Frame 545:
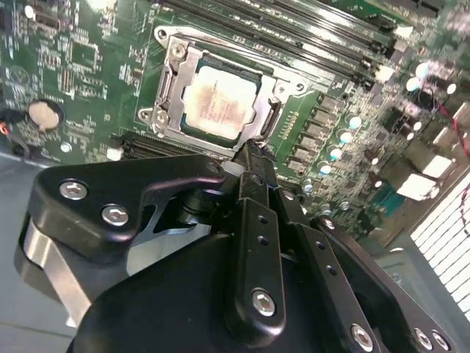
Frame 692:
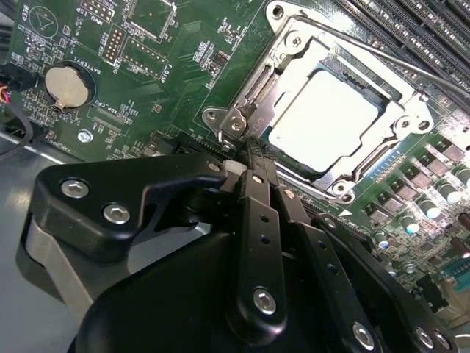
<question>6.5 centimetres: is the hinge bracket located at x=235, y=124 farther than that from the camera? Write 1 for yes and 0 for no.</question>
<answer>1</answer>
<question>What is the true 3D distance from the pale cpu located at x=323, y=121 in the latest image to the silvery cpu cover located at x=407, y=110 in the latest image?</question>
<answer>4.1 centimetres</answer>
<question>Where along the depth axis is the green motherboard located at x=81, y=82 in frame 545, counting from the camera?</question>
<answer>19.4 centimetres</answer>
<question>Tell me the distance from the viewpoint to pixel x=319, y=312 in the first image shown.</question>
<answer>7.2 centimetres</answer>
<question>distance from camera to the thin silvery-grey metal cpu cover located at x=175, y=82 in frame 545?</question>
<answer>18.7 centimetres</answer>
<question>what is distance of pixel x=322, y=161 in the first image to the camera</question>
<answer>22.4 centimetres</answer>
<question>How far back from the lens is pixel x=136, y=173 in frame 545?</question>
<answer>8.6 centimetres</answer>
